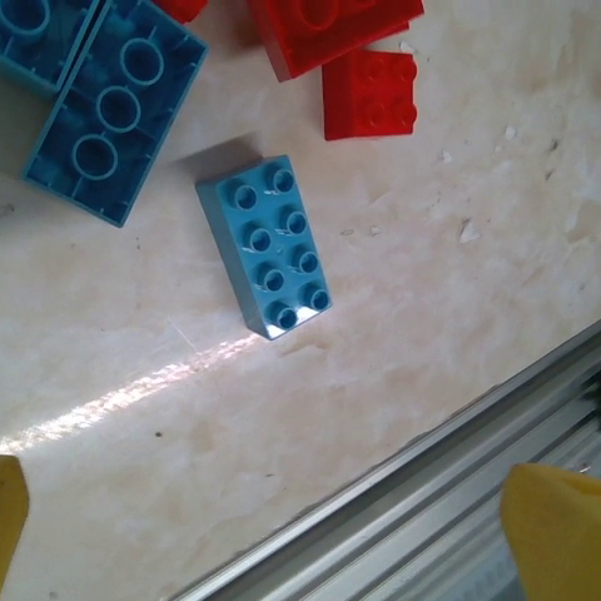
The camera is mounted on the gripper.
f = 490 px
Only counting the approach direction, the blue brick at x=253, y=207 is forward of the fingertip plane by 0.100 m.
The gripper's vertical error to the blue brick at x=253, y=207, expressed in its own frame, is 0.027 m up.
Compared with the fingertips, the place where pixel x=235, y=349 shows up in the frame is higher.
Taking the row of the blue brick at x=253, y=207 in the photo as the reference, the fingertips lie below it.
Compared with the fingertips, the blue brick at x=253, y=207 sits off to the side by 0.004 m left.
